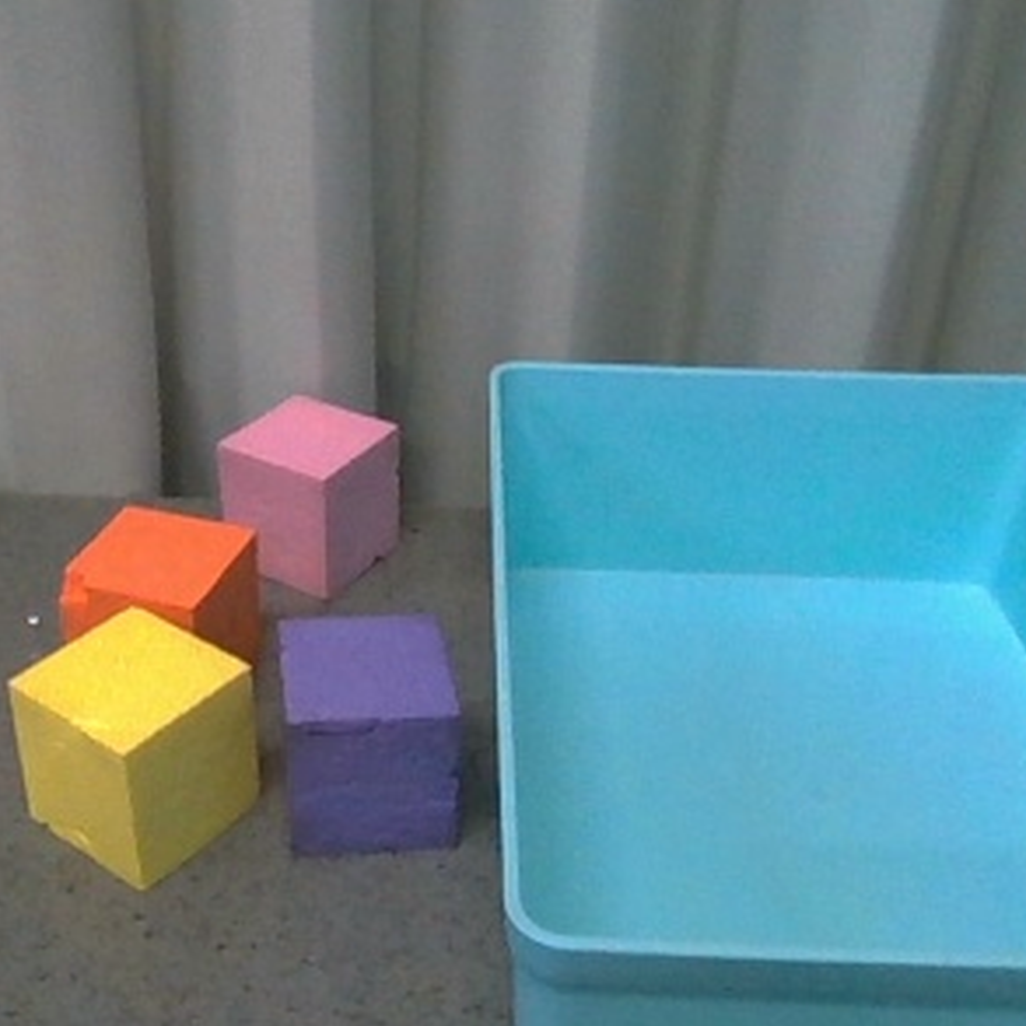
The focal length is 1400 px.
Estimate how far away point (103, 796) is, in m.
0.457
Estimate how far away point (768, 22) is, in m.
0.631
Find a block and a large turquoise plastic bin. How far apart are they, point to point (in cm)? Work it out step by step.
Block: at (134, 719), depth ≈ 45.0 cm
Large turquoise plastic bin: at (845, 625), depth ≈ 60.1 cm
Difference across the image ≈ 28.4 cm
Depth difference = 60.1 - 45.0 = 15.1 cm
Distance = √(difference across the image² + depth difference²) = √(28.4² + 15.1²) = 32.2 cm
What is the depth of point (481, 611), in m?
0.626
